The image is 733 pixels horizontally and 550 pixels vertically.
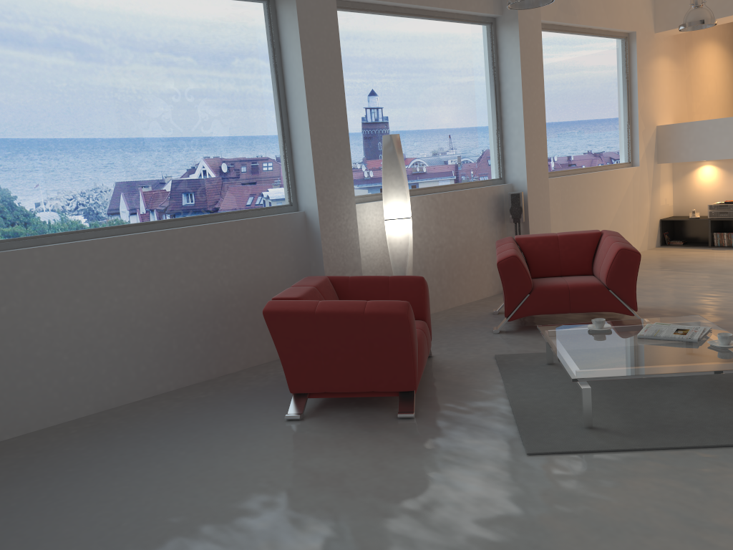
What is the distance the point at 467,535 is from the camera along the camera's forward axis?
257 cm

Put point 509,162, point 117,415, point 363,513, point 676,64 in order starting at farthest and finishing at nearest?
point 676,64, point 509,162, point 117,415, point 363,513

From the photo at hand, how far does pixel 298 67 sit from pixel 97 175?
178 centimetres

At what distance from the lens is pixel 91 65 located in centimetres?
440

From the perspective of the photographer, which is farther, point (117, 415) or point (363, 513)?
point (117, 415)

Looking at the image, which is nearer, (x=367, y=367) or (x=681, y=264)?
(x=367, y=367)

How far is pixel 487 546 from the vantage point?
2482 millimetres

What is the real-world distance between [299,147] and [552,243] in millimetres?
2496

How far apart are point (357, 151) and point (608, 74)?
4415mm

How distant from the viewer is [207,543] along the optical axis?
269 centimetres

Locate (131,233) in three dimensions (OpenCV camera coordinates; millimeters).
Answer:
(-1708, -299, 4611)

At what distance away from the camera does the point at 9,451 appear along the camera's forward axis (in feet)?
12.8

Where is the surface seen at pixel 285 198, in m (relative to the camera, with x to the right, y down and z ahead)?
(-0.69, -0.66, 5.44)

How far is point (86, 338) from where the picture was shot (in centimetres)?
438

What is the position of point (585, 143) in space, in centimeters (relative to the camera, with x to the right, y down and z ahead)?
(282, -170, 820)

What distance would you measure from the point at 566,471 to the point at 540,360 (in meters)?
1.69

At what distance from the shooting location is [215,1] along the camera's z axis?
493cm

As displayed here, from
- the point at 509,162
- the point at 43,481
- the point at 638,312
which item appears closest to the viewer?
the point at 43,481

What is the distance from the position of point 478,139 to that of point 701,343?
375 cm

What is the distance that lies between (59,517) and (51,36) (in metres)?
3.06

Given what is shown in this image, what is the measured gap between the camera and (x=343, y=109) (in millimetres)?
5360

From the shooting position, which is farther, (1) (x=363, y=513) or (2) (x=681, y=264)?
(2) (x=681, y=264)

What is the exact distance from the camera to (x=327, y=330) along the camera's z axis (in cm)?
389
